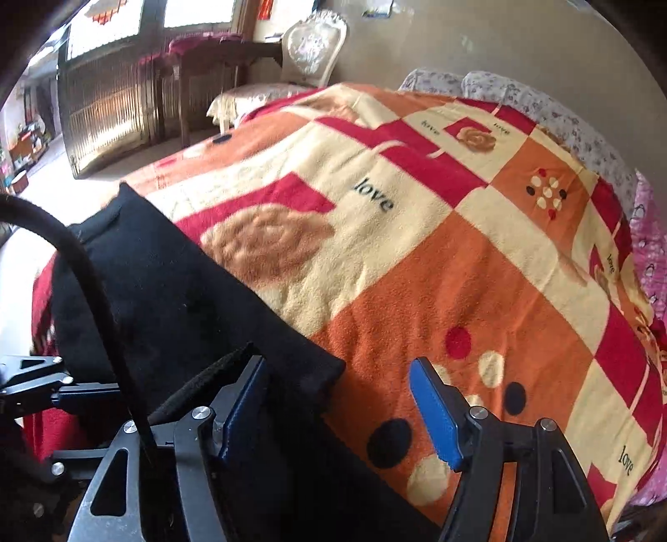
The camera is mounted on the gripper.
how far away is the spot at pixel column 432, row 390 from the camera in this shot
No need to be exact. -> 8 cm
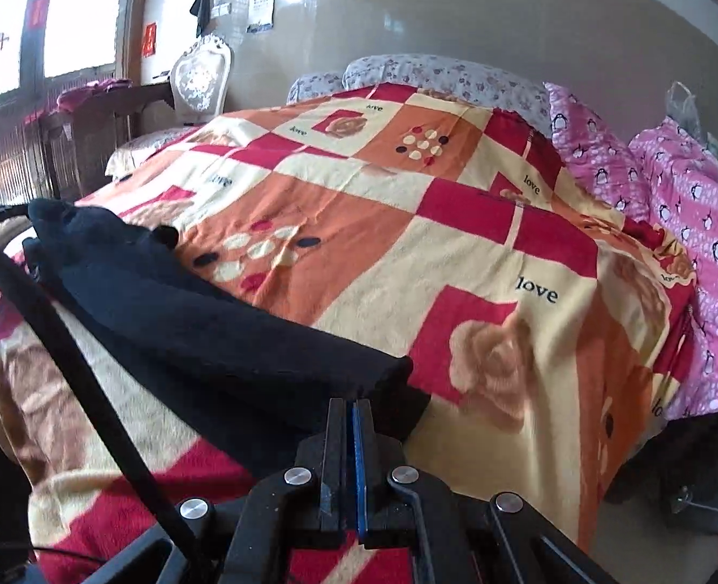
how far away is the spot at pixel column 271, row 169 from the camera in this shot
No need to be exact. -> 52 cm
